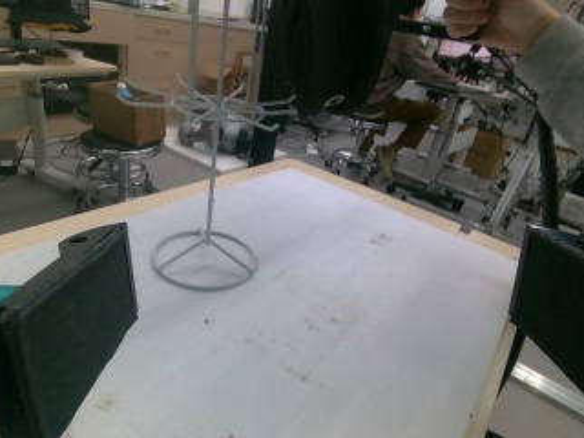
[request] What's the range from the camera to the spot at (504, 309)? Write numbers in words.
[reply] Twenty-two inches
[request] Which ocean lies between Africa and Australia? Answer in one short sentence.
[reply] The Indian Ocean lies between Africa and Australia.
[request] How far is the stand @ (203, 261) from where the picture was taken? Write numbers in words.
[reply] Twenty inches
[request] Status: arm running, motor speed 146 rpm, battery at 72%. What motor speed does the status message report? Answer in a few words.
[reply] 146 rpm
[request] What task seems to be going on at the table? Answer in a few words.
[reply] Hanging an item on a rack
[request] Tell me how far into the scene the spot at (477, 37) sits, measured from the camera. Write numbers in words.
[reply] Nineteen inches
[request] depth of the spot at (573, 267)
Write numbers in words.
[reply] Three inches
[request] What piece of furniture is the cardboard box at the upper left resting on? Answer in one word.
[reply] Stool
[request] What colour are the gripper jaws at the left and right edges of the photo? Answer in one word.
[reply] Black
